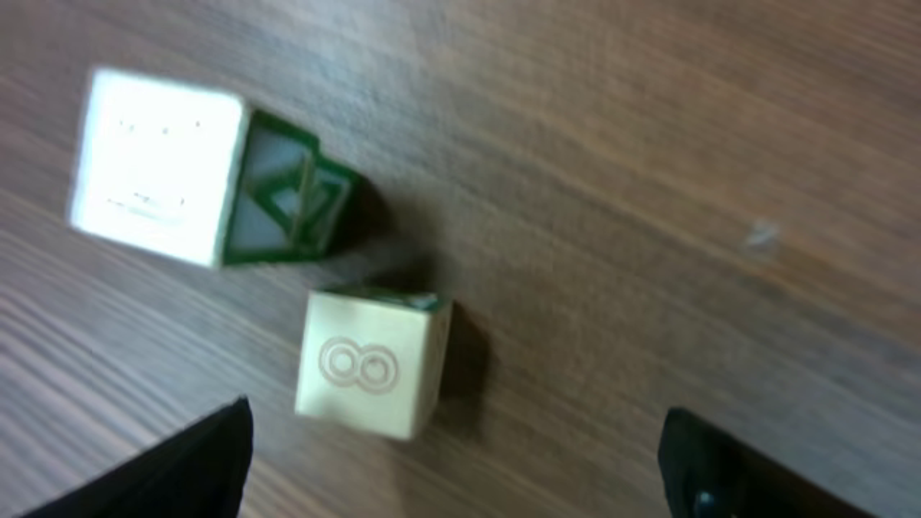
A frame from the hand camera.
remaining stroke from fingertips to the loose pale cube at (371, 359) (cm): 1.3
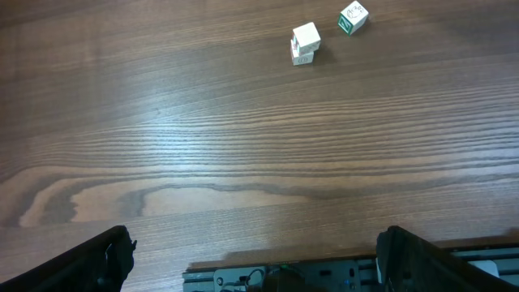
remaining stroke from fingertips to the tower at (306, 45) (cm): 31.5
